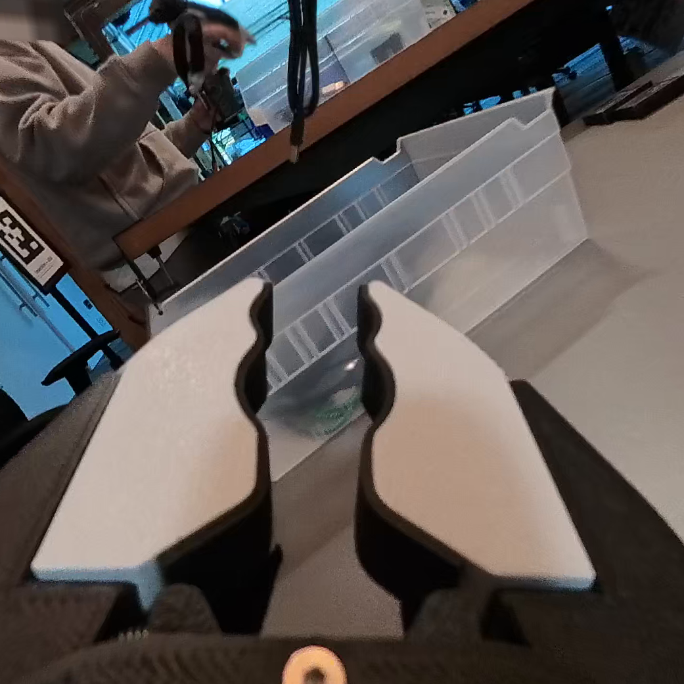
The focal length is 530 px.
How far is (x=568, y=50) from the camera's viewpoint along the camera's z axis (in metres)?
0.720

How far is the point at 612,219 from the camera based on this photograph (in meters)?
0.373

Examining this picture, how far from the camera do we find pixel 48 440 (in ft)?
0.261

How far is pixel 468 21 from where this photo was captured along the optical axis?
1.894 feet

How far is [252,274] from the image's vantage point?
48.0 cm

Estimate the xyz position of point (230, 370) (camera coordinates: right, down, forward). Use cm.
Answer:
(-2.1, 0.5, 9.6)

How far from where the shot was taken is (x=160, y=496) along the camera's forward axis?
7.3cm

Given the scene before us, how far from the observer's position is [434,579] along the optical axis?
2.80 inches

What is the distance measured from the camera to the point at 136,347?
1.767 metres

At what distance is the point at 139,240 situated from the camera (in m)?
0.590
